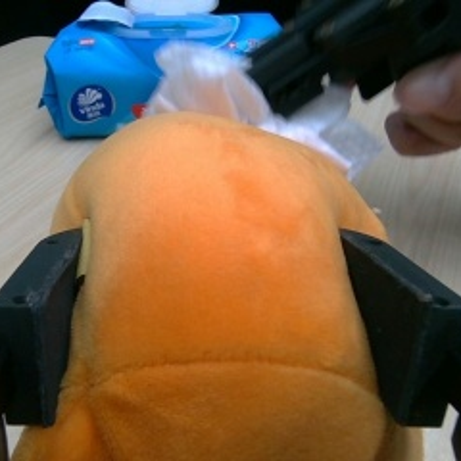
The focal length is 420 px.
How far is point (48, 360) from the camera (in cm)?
7.1
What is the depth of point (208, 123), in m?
0.101
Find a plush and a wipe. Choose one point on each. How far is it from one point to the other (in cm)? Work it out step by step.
Plush: at (219, 371), depth: about 7.2 cm
Wipe: at (206, 85), depth: about 14.8 cm
Difference across the image: about 7.6 cm
Depth difference = 14.8 - 7.2 = 7.6 cm
Total distance = sqrt(difference across the image^2 + depth difference^2) = sqrt(7.6^2 + 7.6^2) = 10.7 cm
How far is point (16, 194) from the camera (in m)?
0.289
